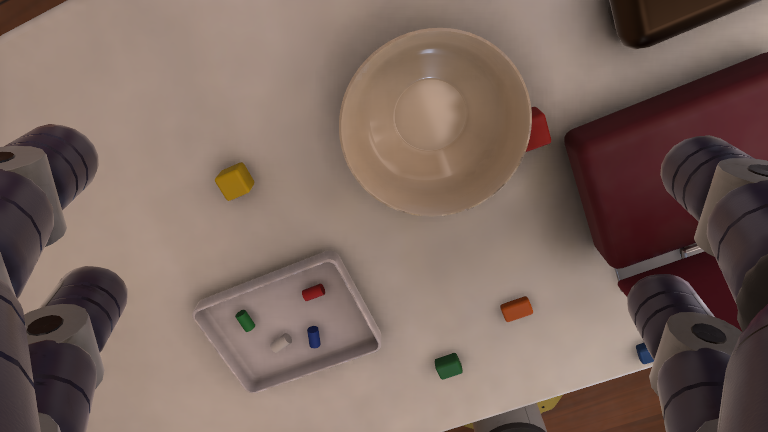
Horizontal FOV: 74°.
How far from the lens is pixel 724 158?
0.16 meters

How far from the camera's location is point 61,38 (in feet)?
1.37

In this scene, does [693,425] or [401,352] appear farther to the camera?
[401,352]

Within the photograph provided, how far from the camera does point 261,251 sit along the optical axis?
50.2 centimetres

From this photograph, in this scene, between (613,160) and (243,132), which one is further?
(243,132)

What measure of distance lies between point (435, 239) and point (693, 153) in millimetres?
329

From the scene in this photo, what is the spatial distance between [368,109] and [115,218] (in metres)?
0.27

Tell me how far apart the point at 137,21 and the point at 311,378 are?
39.2 centimetres

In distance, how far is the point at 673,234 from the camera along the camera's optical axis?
0.44 m

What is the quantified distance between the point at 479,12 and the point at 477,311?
0.956 feet

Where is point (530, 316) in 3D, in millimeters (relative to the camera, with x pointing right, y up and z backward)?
(154, -106, -537)

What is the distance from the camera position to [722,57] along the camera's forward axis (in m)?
0.42

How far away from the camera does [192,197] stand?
1.565 ft

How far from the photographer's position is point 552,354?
1.834 ft

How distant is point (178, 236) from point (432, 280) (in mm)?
253

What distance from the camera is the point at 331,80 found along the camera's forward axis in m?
0.43

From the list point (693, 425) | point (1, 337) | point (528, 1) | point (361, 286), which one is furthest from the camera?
point (361, 286)

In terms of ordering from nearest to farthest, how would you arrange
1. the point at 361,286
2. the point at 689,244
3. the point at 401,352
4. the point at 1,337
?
the point at 1,337
the point at 689,244
the point at 361,286
the point at 401,352

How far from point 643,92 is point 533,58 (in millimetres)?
102

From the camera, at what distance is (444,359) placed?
552mm

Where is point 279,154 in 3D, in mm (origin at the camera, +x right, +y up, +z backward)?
(-94, 55, -459)

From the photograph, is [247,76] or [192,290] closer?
[247,76]

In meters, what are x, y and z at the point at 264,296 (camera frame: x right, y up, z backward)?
(-0.122, -0.082, -0.521)
